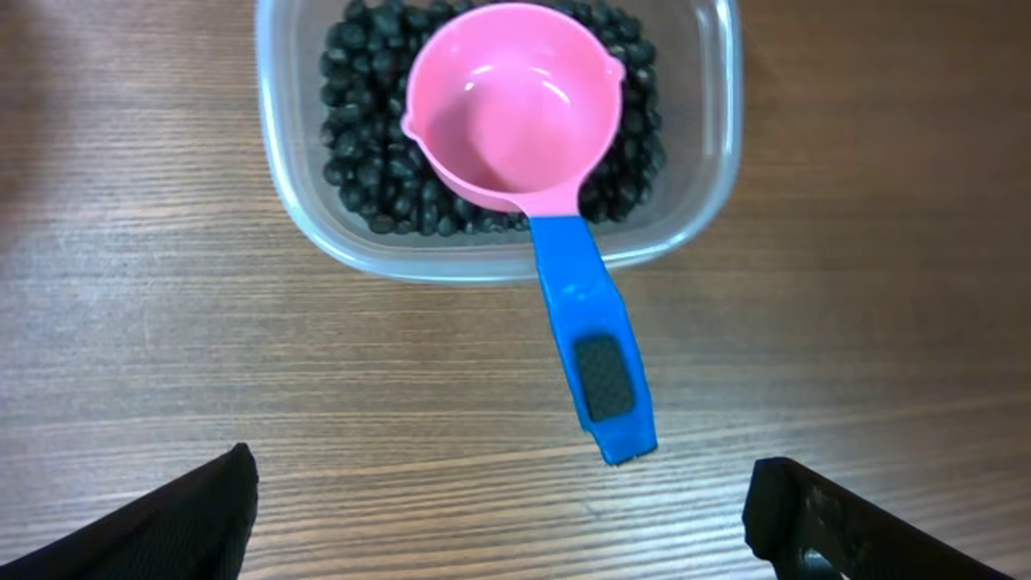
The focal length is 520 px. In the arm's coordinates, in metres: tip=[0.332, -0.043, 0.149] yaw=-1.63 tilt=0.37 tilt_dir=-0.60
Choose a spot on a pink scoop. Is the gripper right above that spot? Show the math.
Pink scoop: at (517, 74)
Going straight down, the gripper lands at: (446, 324)
Gap right in the picture ~ 0.025 m
Gap up in the picture ~ 0.105 m
Picture right, in the arm's axes = (cos(yaw), sin(yaw)) = (cos(-1.63), sin(-1.63)) = (-0.059, -0.998)
Picture up, in the arm's axes = (-sin(yaw), cos(yaw)) = (0.998, -0.059)
Move = gap right * picture right + gap up * picture up = 0.025 * (-0.059, -0.998) + 0.105 * (0.998, -0.059) = (0.103, -0.031) m
Target = tip + move = (0.332, -0.043) + (0.103, -0.031) = (0.435, -0.074) m
Distance to move = sqrt(0.103**2 + (-0.031)**2) = 0.108 m
Lined up (within 0.02 m)? 0.108 >= 0.02, so no
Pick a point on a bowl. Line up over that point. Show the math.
Bowl: at (693, 26)
Going straight down, the gripper lands at: (446, 324)
Gap right in the picture ~ 0.085 m
Gap up in the picture ~ 0.119 m
Picture right, in the arm's axes = (cos(yaw), sin(yaw)) = (cos(-1.63), sin(-1.63)) = (-0.059, -0.998)
Picture up, in the arm's axes = (-sin(yaw), cos(yaw)) = (0.998, -0.059)
Move = gap right * picture right + gap up * picture up = 0.085 * (-0.059, -0.998) + 0.119 * (0.998, -0.059) = (0.114, -0.092) m
Target = tip + move = (0.332, -0.043) + (0.114, -0.092) = (0.446, -0.135) m
Distance to move = sqrt(0.114**2 + (-0.092)**2) = 0.146 m
Lined up to begin with (within 0.02 m)? 0.146 >= 0.02, so no
